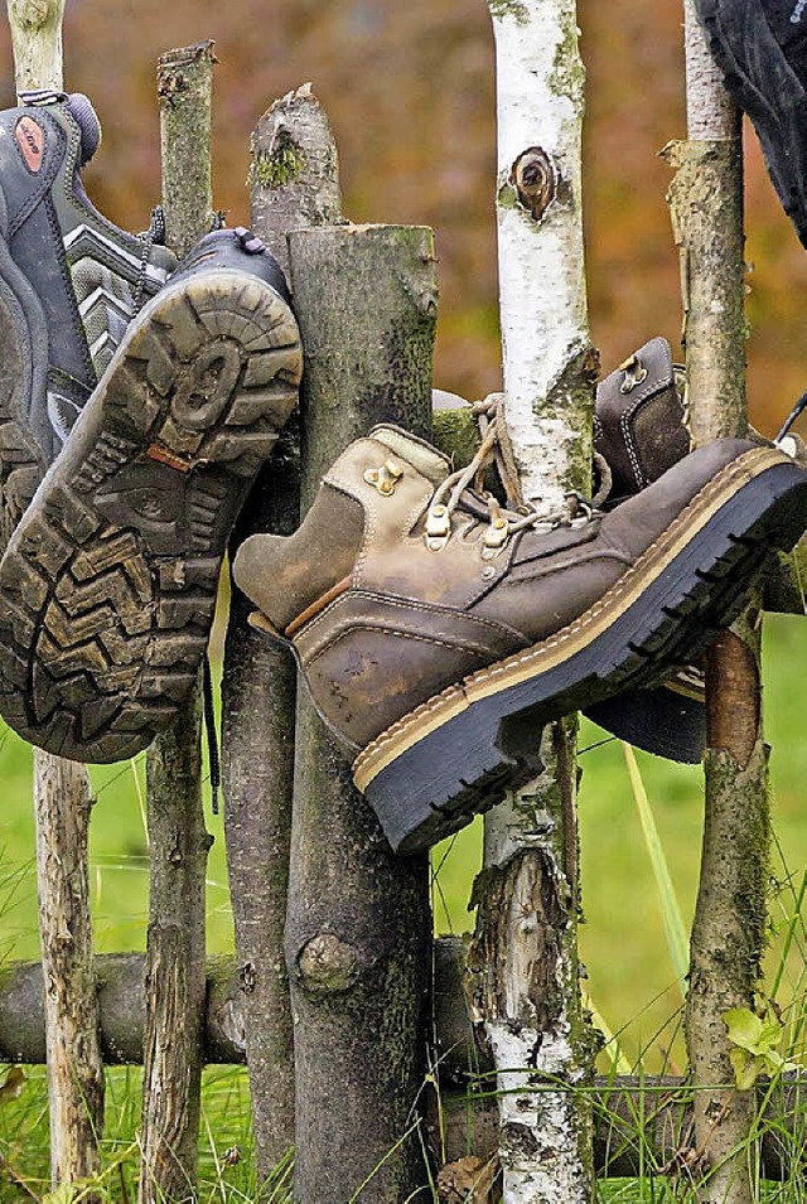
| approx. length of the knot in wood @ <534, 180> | 4 cm |
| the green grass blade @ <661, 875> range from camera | 147 cm |
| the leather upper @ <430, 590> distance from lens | 126 cm |
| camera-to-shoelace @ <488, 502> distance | 129 cm |
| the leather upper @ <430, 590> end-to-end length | 26 cm |
